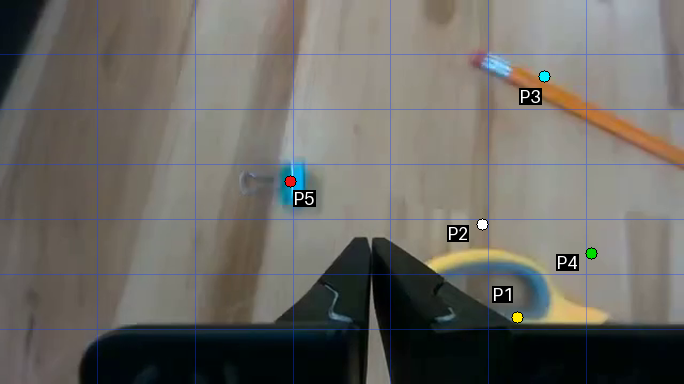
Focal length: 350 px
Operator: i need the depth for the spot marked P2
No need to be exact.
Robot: 16 cm
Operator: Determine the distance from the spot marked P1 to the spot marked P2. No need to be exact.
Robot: 4 cm
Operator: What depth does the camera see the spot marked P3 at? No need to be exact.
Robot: 19 cm
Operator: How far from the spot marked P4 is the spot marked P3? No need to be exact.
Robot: 10 cm
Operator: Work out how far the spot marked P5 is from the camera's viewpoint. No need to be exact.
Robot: 14 cm
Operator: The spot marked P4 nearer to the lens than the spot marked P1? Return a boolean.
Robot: false
